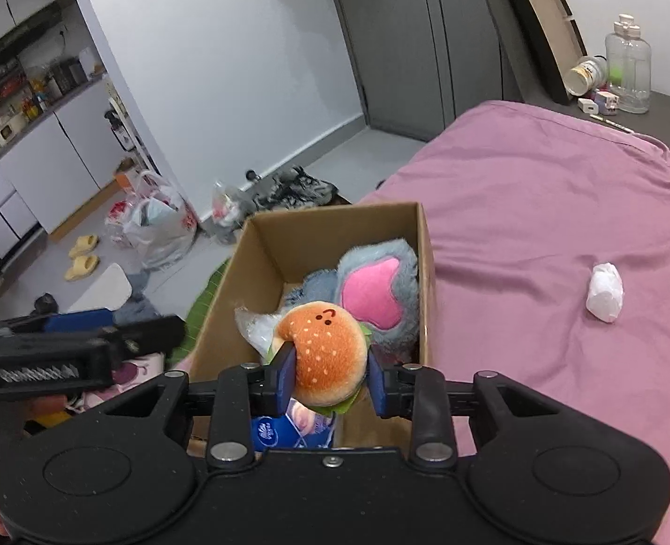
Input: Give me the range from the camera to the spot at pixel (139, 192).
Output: 118.8 cm
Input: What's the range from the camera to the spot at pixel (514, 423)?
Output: 6.3 cm
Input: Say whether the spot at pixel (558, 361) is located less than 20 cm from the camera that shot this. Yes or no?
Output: no
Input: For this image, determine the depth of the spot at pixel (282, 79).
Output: 124.1 cm
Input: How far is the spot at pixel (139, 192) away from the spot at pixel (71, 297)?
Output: 68.8 cm
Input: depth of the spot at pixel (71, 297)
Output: 133.8 cm
